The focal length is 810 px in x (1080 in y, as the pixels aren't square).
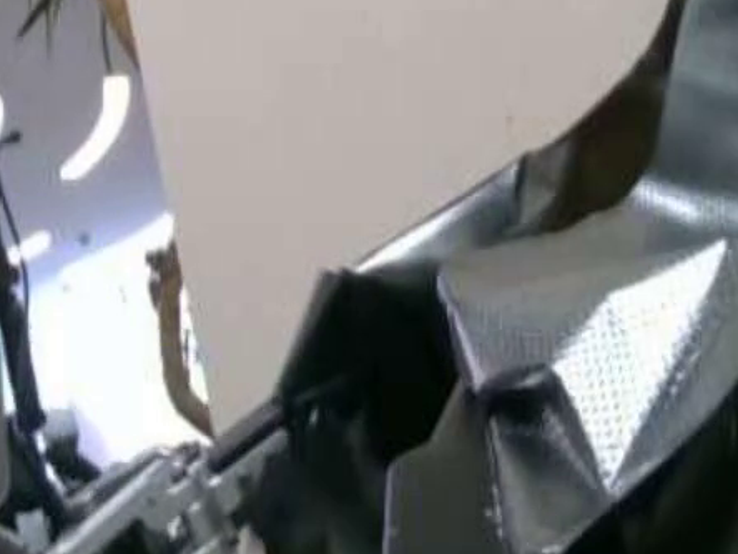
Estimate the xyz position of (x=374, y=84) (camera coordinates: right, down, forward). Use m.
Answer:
(0.005, -0.102, 0.585)

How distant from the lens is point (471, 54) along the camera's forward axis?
20.50 inches

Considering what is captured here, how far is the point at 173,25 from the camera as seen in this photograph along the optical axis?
76.4 centimetres

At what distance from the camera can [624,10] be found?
44.2 cm

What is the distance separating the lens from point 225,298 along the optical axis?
0.751m

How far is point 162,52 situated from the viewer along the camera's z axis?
78.3cm

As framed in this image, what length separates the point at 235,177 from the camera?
2.361 ft

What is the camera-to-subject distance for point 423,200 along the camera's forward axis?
561mm

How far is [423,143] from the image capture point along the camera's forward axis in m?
0.557

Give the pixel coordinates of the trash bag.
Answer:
(655,328)
